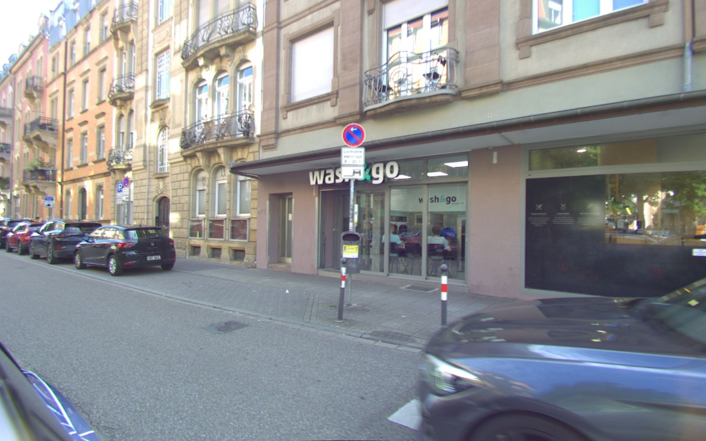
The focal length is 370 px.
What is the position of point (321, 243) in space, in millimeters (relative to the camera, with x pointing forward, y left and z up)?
(10471, 743, -680)

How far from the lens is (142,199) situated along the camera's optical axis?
58.1 feet

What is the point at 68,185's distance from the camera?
24895mm

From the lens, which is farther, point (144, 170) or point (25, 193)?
point (25, 193)

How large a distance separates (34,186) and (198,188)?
19487 millimetres

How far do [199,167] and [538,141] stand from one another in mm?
12284

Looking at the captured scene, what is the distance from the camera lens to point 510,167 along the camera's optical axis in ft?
23.7

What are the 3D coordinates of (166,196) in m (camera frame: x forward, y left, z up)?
(16.62, 8.18, 1.03)

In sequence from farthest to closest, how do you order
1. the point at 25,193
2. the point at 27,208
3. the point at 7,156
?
the point at 7,156
the point at 27,208
the point at 25,193

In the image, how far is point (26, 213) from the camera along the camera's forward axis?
1270 inches

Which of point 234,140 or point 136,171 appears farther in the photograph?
point 136,171

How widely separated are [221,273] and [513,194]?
832cm

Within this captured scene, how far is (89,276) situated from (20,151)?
33.8 m

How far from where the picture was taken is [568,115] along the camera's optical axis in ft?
19.1

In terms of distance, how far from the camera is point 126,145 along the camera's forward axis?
62.9ft

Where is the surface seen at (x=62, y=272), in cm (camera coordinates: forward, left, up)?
(1131, 878, -161)

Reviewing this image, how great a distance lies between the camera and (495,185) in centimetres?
740

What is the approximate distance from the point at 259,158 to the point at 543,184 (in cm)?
870

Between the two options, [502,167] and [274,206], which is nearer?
[502,167]

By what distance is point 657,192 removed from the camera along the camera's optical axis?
11.0 m

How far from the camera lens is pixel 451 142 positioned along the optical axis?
23.8ft

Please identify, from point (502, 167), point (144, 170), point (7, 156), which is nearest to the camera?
point (502, 167)

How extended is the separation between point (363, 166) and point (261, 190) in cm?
626
